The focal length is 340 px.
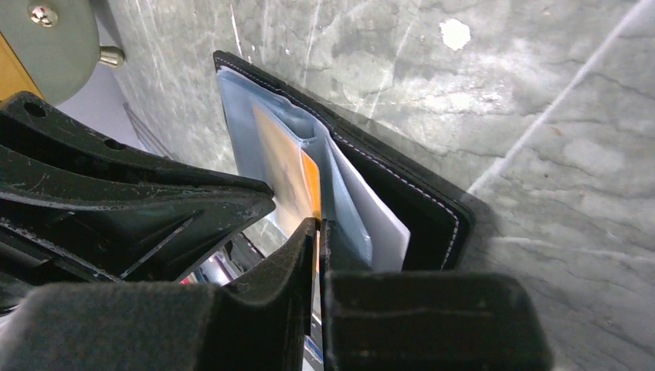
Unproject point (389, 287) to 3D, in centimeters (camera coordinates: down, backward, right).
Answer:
(1.0, -3.4, 0.6)

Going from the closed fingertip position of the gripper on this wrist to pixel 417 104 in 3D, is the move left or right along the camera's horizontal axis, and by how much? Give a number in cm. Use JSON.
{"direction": "right", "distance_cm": 3.0}

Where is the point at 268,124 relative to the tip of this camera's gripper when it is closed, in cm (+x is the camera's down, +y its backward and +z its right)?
(-4.5, -0.2, -2.4)

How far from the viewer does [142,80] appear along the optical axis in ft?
1.29

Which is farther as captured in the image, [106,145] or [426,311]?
[106,145]

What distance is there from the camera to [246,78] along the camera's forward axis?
0.529ft

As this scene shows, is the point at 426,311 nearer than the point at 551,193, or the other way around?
the point at 426,311

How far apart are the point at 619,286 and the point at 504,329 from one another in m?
0.07

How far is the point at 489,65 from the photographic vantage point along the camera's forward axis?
7.6 centimetres

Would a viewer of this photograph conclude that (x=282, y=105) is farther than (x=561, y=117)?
Yes

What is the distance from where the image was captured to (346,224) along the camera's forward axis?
13.3 cm

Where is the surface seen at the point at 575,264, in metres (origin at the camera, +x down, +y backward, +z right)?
(0.020, -0.082, 0.059)

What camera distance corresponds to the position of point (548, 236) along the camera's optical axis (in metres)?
0.08

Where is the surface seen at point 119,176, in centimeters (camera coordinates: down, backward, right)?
(-0.3, -15.8, -10.2)

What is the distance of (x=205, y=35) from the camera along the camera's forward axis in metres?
0.19

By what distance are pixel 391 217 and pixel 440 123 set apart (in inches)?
1.36

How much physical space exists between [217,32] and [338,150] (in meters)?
0.11

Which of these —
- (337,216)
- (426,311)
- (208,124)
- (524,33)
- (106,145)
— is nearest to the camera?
(426,311)

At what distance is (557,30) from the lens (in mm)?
63

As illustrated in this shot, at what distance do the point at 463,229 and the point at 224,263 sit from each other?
43.1 cm

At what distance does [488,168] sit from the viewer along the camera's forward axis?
8.8cm

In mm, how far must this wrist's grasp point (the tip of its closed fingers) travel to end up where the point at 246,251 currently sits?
233

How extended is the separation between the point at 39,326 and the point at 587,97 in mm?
89

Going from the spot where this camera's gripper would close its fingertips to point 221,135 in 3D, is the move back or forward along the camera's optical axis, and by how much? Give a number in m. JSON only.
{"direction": "forward", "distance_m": 0.103}

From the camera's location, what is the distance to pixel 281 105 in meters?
0.14

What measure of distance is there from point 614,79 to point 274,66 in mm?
122

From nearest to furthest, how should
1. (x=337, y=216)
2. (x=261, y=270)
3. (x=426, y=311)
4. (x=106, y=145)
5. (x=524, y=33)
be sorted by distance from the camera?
(x=426, y=311), (x=524, y=33), (x=261, y=270), (x=337, y=216), (x=106, y=145)
